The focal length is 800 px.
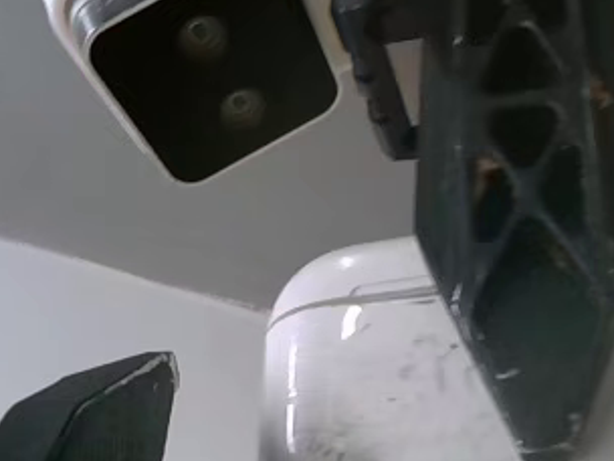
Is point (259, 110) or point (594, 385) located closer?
point (594, 385)

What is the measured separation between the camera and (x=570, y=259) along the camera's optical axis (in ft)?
0.25

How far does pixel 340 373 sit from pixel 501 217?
0.092 ft

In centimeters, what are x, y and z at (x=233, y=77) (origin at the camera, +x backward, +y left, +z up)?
(-15.2, 1.3, 2.8)

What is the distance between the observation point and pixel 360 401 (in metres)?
0.09

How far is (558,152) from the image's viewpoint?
0.261 ft

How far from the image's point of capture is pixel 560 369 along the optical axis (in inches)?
3.17

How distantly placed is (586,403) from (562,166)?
0.089ft

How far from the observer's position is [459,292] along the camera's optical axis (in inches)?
3.29

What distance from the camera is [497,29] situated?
0.09 m

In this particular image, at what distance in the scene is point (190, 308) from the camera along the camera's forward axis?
0.94m

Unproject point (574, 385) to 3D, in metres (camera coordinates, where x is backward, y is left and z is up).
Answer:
(-0.082, -0.029, -0.017)

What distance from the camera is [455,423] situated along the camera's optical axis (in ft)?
0.29

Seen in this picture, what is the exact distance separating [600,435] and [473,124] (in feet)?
0.13

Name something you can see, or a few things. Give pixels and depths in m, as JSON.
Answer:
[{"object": "case", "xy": [378, 451], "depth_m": 0.089}]

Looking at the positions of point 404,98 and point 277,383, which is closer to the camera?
point 277,383

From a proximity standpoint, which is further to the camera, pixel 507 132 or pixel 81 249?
pixel 81 249
